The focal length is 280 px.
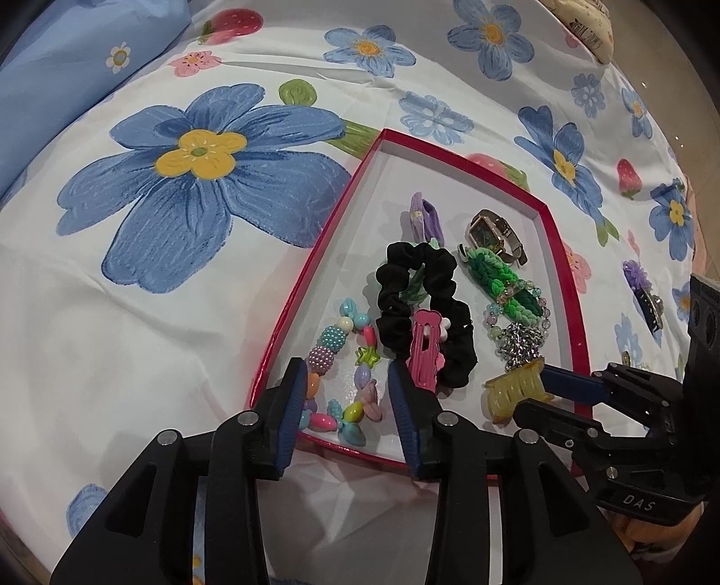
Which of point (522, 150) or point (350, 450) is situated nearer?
point (350, 450)

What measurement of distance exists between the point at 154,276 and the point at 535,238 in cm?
34.8

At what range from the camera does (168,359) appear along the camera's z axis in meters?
0.115

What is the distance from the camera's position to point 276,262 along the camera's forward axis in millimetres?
159

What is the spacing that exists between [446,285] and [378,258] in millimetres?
54

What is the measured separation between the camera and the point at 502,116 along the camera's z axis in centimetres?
35.8

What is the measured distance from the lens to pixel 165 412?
101 millimetres

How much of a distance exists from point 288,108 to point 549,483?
0.349 m

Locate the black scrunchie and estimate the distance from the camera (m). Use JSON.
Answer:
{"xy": [423, 279], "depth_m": 0.152}

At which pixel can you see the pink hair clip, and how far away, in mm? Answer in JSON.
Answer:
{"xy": [425, 356], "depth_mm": 130}

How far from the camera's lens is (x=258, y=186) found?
0.189 m

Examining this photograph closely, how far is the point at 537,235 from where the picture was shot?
0.258 metres

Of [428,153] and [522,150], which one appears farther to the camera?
[522,150]

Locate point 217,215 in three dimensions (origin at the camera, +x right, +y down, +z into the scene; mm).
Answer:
(-88, -55, 168)

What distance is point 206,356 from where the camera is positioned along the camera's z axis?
12.3cm

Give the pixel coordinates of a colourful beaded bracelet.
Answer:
(333,360)

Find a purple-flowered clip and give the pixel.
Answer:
(638, 284)

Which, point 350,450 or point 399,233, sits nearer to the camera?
point 350,450

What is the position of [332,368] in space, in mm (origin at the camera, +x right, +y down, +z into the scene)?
(-7, 37, 141)

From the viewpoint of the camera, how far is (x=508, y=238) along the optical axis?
23.6 cm

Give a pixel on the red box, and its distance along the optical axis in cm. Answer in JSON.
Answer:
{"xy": [311, 266], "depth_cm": 14.7}
